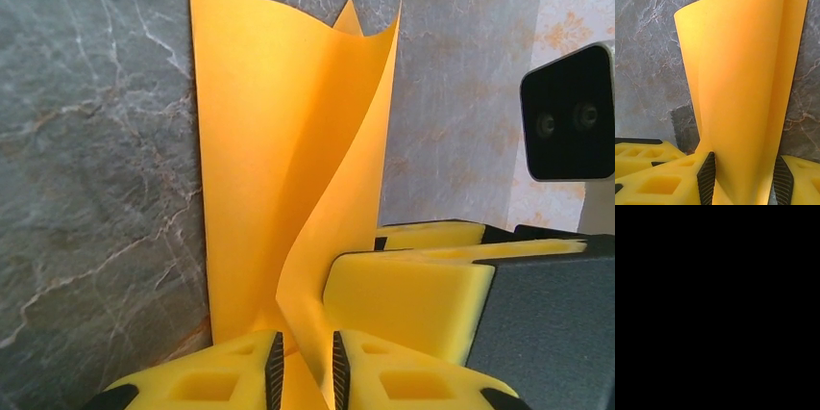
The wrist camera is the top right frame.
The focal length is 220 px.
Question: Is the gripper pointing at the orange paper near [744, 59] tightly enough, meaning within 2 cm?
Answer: no

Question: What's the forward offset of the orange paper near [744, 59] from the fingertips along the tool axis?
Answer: approximately 6 mm

